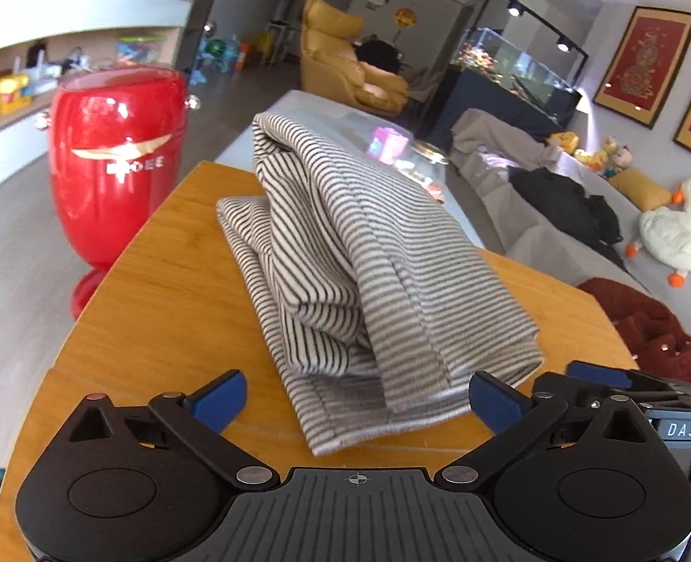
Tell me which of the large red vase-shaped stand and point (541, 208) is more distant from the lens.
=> Point (541, 208).
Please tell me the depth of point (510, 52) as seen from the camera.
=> 1874 millimetres.
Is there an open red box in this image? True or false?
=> False.
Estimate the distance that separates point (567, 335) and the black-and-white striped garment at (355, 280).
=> 303 millimetres.
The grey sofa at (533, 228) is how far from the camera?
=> 1183 millimetres.
